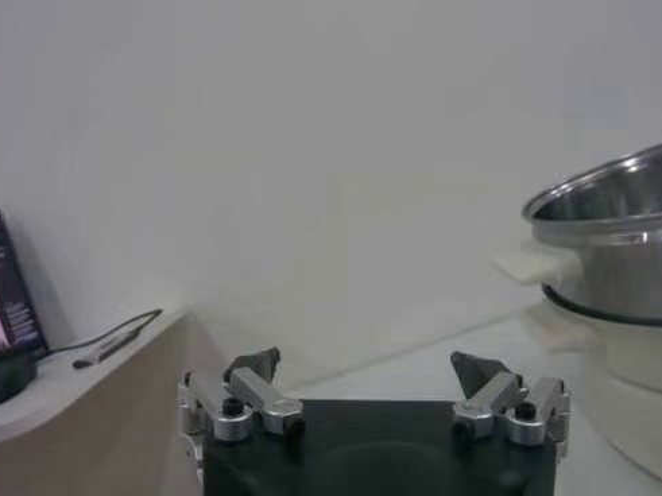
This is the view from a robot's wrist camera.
Distance, the surface at (475, 140) to the surface at (6, 349)? 0.859 m
The surface at (391, 140) is how far from the surface at (33, 146)? 0.584 m
Could you estimate how far the surface at (391, 140) is from the camera? 0.681 m
